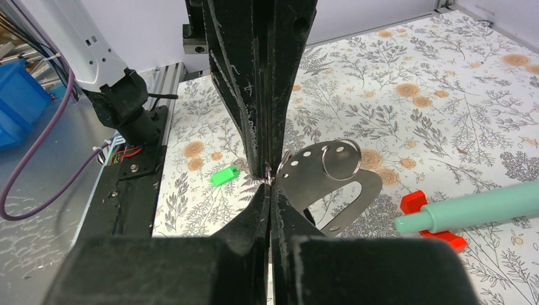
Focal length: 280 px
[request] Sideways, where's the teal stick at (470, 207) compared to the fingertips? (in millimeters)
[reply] Right: 217 mm.
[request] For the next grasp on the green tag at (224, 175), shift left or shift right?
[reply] Left.
